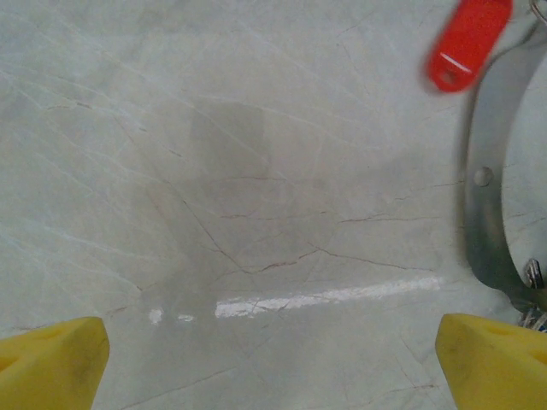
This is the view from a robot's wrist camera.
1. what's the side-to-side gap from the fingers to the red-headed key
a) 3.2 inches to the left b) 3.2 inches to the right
b
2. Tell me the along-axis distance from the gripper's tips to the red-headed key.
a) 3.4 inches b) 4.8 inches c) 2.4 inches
a
